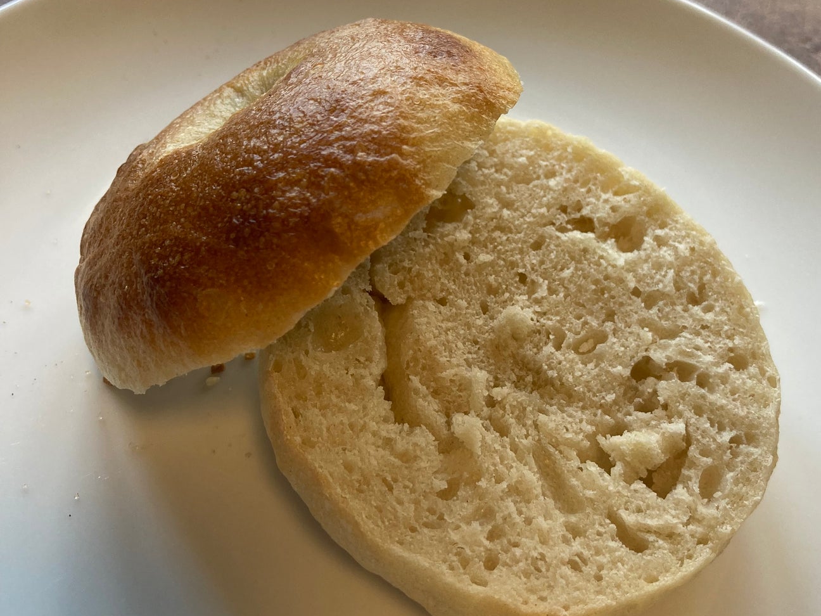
What is the depth value of the bagel bottom half at (x=532, y=396)?
Answer:
0.222 m
How far from the camera would you say pixel (x=335, y=435) is?
Answer:
0.218 m
Guess how far the bagel top half at (x=277, y=192) is from the lens.
Answer:
0.204 m
